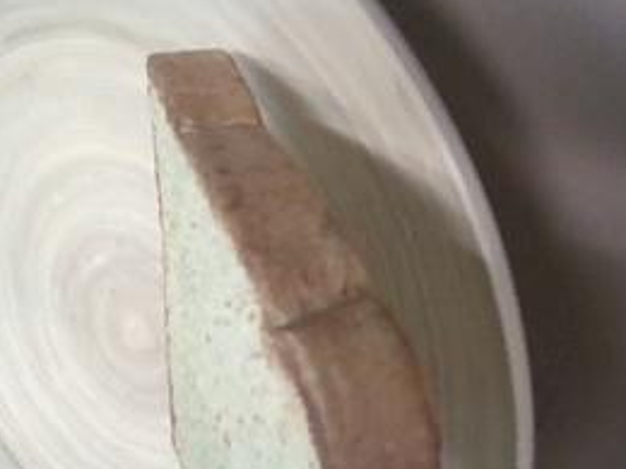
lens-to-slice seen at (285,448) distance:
14.6 centimetres
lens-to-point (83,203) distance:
29.8 centimetres
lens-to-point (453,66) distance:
22.9 centimetres
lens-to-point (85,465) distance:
33.1 centimetres
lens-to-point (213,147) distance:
17.6 centimetres
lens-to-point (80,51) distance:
27.4 centimetres
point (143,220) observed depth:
28.5 centimetres
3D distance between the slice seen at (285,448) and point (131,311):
16.3 centimetres
